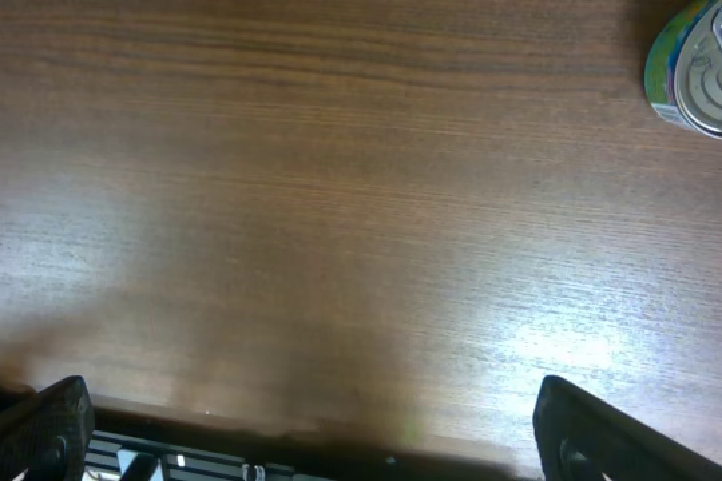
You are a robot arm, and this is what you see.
Q: What two moves in the plane normal to the approach direction would put the TCP in line with the tin can at (695, 75)? Reply in plain English.
A: 7.4 in right and 2.2 in up to line up with the tin can at (695, 75).
Q: Moving forward 2.6 in along where it's aimed, does the hand stay short of the tin can at (695, 75)? Reply YES or NO.
A: YES.
